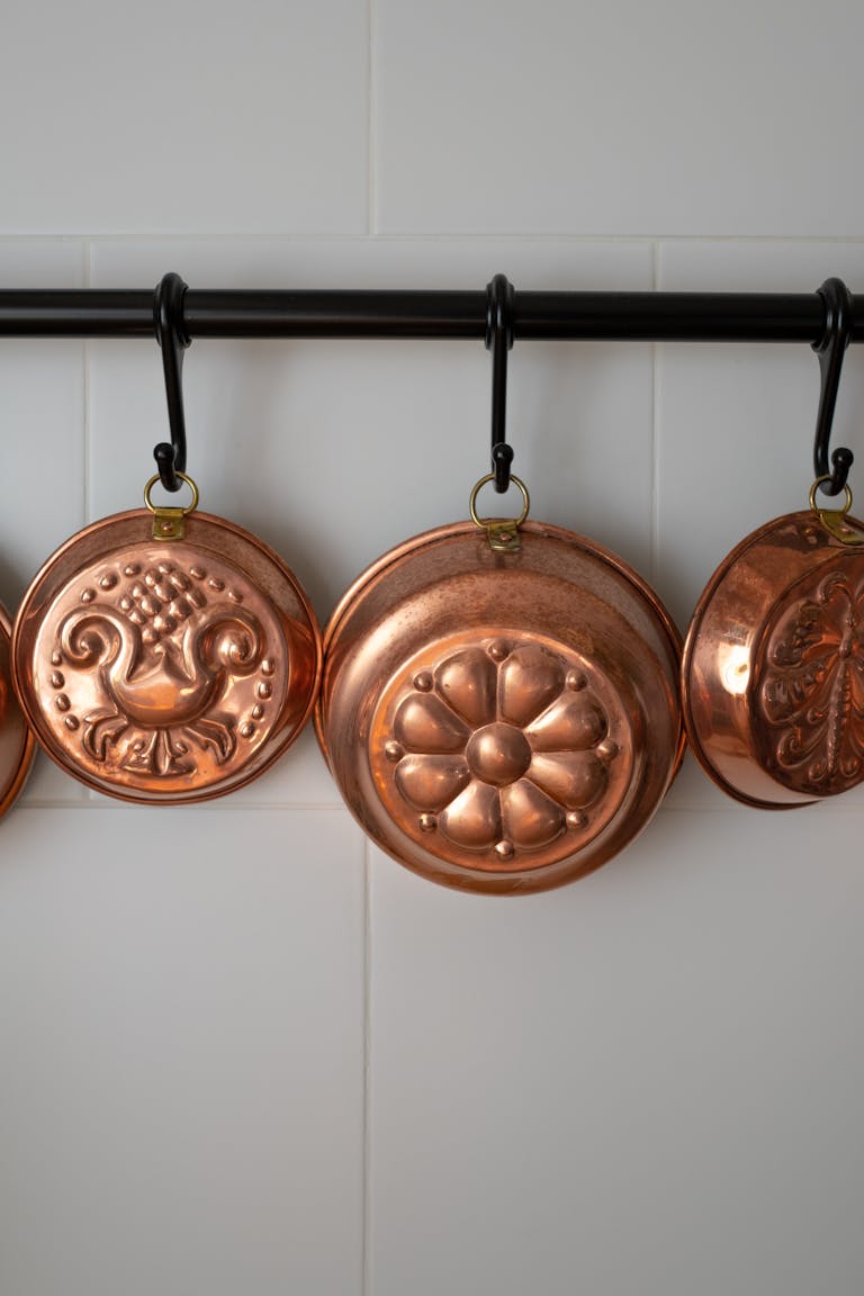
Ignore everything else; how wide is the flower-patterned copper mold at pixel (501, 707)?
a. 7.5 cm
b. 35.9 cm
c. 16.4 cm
c.
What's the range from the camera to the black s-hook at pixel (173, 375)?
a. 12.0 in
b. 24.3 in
b.
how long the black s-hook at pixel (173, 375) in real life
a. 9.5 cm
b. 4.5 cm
a.
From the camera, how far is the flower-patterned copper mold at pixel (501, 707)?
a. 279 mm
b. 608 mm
b.
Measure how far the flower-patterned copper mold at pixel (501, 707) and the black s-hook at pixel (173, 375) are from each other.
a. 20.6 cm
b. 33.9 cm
a.
